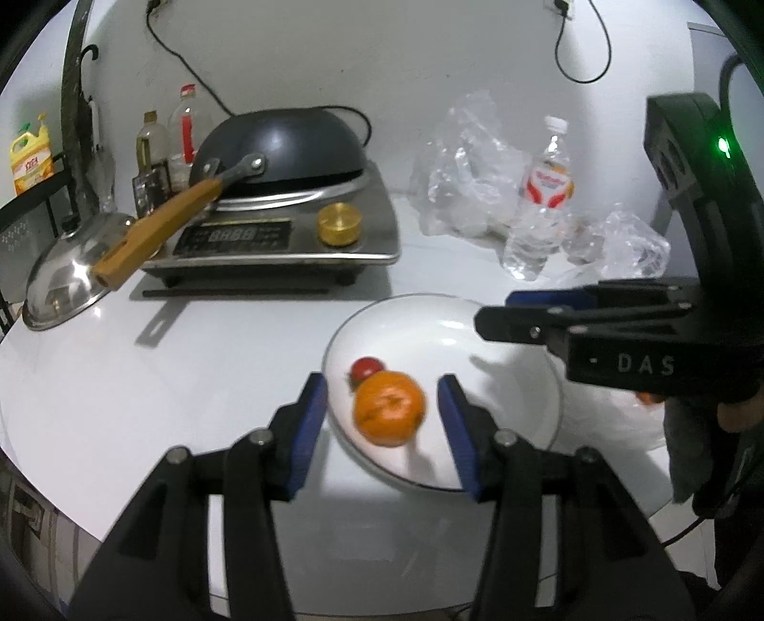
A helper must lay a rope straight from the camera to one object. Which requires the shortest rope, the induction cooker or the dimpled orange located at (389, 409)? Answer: The dimpled orange
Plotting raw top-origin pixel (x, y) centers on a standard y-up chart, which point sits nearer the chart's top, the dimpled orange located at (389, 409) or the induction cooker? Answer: The dimpled orange
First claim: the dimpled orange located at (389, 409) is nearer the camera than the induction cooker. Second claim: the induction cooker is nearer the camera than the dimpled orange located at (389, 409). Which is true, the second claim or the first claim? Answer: The first claim
